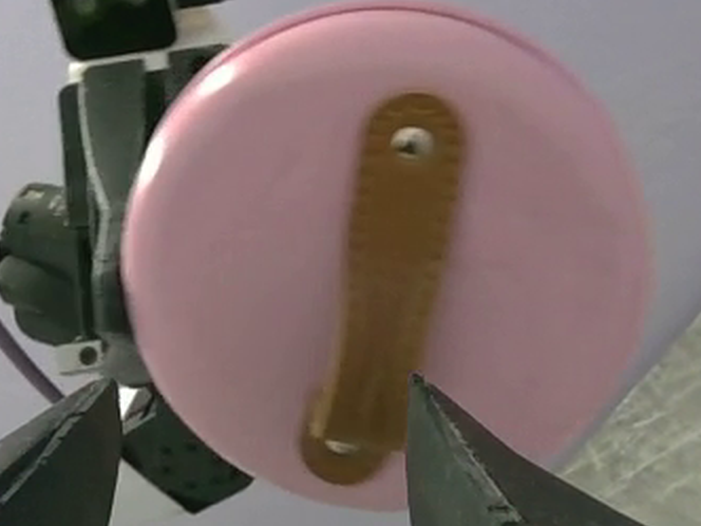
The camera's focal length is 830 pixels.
Would a ruler show the brown leather strap near (414, 138) as wider than 41 mm?
no
How long is the brown leather strap near (414, 138) physically in millimeters? Digits only.
80
how far away is the brown leather strap near (414, 138) from the camera in this shot
(Unit: millimeters) Digits only.
147
